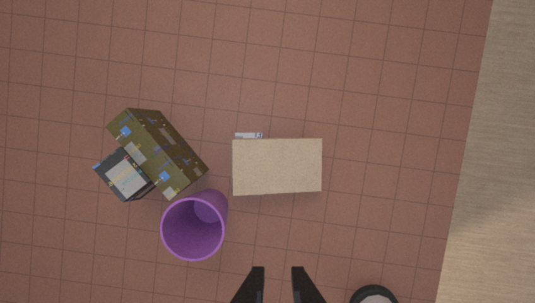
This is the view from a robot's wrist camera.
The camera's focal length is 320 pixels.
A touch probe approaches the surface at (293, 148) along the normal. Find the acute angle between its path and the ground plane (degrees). 75 deg
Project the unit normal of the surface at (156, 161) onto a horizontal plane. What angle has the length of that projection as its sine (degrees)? 0 deg
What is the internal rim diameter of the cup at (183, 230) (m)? 0.09 m
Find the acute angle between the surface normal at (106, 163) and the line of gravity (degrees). 19 deg
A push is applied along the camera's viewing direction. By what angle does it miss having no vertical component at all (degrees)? 84 deg
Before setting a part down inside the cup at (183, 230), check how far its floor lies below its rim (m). 0.12 m
